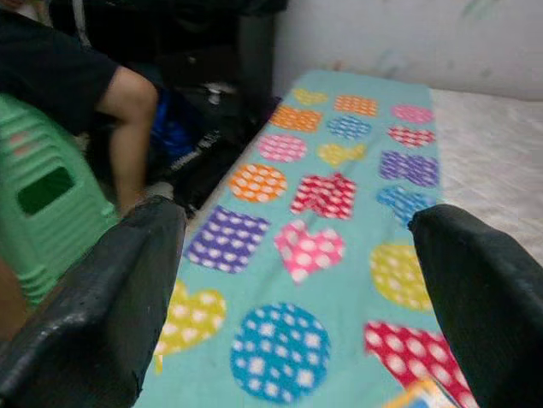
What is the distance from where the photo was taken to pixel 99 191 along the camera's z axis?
3.327 ft

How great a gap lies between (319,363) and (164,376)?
0.192 m

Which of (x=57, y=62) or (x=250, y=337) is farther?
(x=57, y=62)

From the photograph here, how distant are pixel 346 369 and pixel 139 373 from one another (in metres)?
0.420

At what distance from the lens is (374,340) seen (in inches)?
18.53

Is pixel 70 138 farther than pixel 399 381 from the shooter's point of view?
Yes

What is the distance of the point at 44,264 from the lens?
2.966ft

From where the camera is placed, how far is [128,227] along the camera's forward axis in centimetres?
7.4

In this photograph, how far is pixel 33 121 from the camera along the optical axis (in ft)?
2.706

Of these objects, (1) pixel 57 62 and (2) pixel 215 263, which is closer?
(2) pixel 215 263

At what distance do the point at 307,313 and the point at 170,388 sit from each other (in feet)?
0.659

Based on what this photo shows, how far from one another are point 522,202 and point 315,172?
44.3 cm

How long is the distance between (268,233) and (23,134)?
632mm

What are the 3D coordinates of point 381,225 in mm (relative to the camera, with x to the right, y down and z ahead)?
(207, 40, 658)

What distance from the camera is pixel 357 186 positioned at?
75.8cm

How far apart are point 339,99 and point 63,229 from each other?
2.935 feet

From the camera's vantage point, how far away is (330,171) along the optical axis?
31.48 inches

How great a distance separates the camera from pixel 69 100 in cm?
85.2

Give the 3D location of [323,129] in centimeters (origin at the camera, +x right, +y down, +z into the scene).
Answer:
(14.4, -20.5, 96.1)

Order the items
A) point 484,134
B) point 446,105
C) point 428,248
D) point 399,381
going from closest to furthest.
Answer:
point 428,248
point 399,381
point 484,134
point 446,105

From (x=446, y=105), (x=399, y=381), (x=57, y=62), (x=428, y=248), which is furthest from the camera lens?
(x=446, y=105)

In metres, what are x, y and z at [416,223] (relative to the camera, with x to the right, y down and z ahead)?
(0.043, 0.006, 0.103)

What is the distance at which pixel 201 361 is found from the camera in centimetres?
44.5
